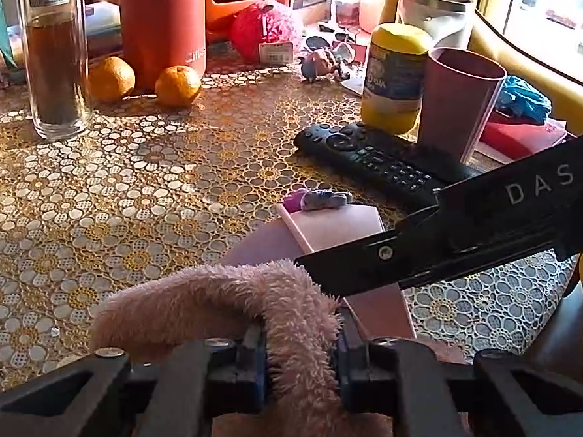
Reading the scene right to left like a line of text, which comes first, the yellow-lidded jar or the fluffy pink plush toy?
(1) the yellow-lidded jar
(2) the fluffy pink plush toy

1

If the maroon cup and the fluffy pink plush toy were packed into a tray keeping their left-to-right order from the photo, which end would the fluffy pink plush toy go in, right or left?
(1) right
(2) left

2

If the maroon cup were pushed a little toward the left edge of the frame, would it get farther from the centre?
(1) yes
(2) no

2

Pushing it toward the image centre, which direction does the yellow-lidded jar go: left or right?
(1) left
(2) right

1

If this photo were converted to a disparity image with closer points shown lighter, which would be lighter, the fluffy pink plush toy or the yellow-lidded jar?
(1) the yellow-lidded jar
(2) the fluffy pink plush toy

2

